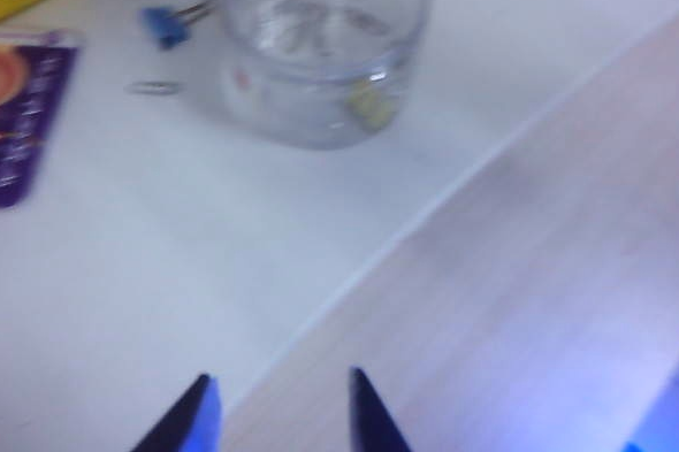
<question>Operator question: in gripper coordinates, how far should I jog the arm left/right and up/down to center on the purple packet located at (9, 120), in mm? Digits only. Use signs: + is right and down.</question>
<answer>[-164, 28]</answer>
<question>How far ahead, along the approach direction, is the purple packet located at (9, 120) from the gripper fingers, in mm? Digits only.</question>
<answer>191</answer>
